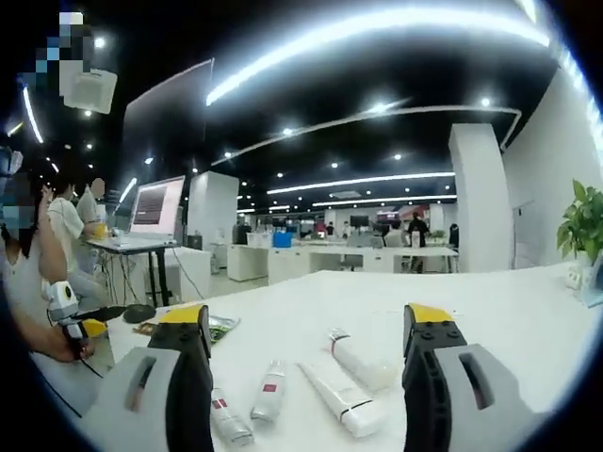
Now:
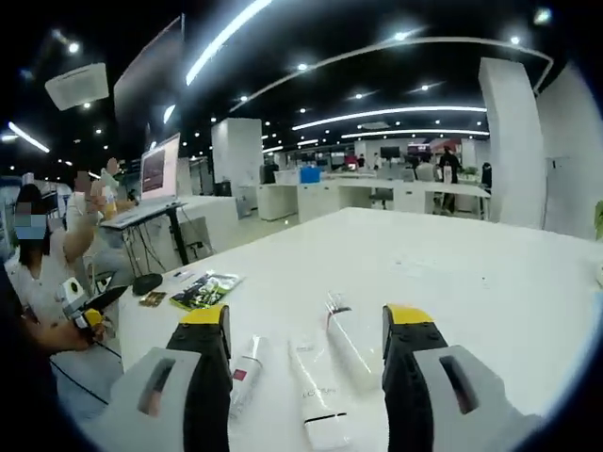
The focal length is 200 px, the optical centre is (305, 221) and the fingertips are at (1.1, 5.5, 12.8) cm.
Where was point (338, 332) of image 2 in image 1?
[344, 352]
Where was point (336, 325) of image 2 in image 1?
[341, 347]
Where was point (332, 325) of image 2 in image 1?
[337, 348]
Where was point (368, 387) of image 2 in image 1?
[380, 387]
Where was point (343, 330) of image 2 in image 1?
[349, 348]
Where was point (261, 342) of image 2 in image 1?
[281, 362]
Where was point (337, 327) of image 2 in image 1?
[342, 348]
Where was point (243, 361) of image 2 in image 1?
[270, 377]
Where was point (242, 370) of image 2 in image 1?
[272, 384]
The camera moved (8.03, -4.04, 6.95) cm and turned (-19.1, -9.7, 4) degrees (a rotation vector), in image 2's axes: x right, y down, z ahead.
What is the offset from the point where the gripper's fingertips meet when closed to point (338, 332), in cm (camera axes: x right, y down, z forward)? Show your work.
Same point in image 1: (344, 352)
Lens distortion: too large to triangulate
Depth by eye: about 22.8 cm
Right of the camera: about 4.3 cm
Down from the camera: about 14.5 cm
Offset = (right, down, depth) - fingertips = (4.3, 14.5, 22.8) - (1.1, 5.5, 12.8) = (3.2, 9.0, 10.0) cm
Between the fingers? no
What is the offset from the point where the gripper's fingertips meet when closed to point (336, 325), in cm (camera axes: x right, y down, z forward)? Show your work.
Same point in image 1: (341, 347)
Lens distortion: too large to triangulate
Depth by eye: about 24.0 cm
Right of the camera: about 4.2 cm
Down from the camera: about 13.9 cm
Offset = (right, down, depth) - fingertips = (4.2, 13.9, 24.0) - (1.1, 5.5, 12.8) = (3.1, 8.4, 11.2) cm
Between the fingers? no
